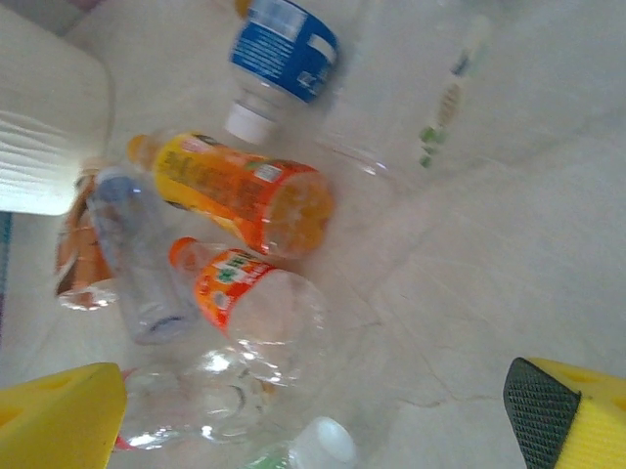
(1) Relative to the orange-capped bottle seen at (250, 294), is the blue-labelled bottle seen at (283, 45) up or down in the image? Format: JSON
Solution: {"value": "up"}
(2) State which side of the image the orange-capped bottle seen at (250, 294) should be moved toward to align with the gripper. Format: JSON
Solution: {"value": "right"}
(3) Which way — right or left — should the gripper move to line up with the blue-labelled bottle seen at (283, 45)? Format: JSON
Solution: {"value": "left"}
